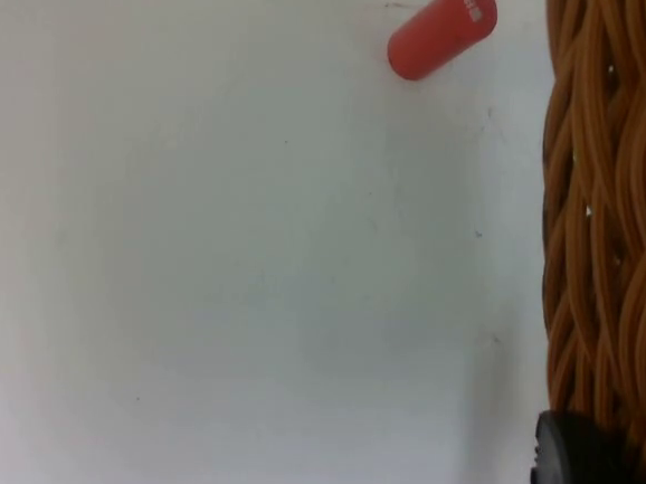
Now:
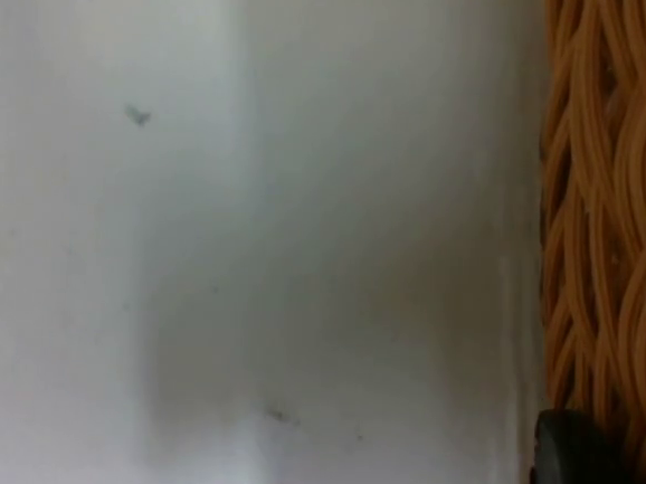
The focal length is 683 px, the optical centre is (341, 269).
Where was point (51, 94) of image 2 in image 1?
[448, 230]
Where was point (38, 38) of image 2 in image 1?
[447, 215]
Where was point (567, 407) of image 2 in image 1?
on the gripper
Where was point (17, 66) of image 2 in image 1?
[441, 221]
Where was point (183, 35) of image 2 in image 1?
[482, 221]
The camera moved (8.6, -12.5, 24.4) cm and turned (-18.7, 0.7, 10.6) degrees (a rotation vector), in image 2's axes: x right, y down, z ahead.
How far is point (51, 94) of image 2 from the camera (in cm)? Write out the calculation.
Same point in image 1: (448, 230)
Lens distortion: small
Without the rotation = (448, 230) rotated by (18.7, -0.7, -10.6) degrees = (416, -26)
Shift in x = 416 - 51 = 365 px
Pixels from centre = 416 - 341 = 75 px
Depth = (focal length * move right - pixels from centre * move ahead) / shift = (683 * 8.6 - 75 * 24.4) / 365 = (5873.8 - 1830) / 365 = 4043.8 / 365 = 11.1 cm
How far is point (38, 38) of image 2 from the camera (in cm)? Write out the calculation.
Same point in image 1: (447, 215)
Lens distortion: small
Without the rotation = (447, 215) rotated by (18.7, -0.7, -10.6) degrees = (413, -43)
Shift in x = 413 - 38 = 375 px
Pixels from centre = 413 - 341 = 72 px
Depth = (focal length * move right - pixels from centre * move ahead) / shift = (683 * 8.6 - 72 * 24.4) / 375 = (5873.8 - 1756.8) / 375 = 4117 / 375 = 11.0 cm
